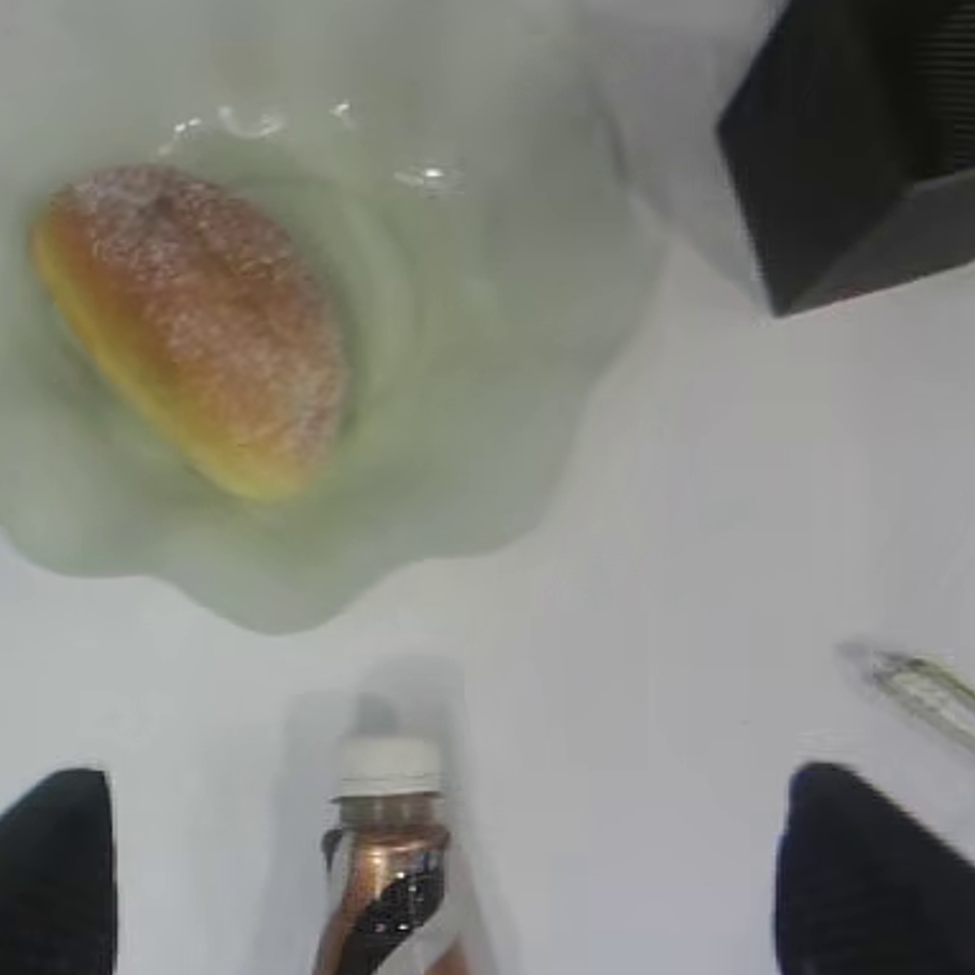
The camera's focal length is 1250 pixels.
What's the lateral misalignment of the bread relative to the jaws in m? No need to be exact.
0.07 metres to the left
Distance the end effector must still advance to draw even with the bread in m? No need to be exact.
~0.25 metres
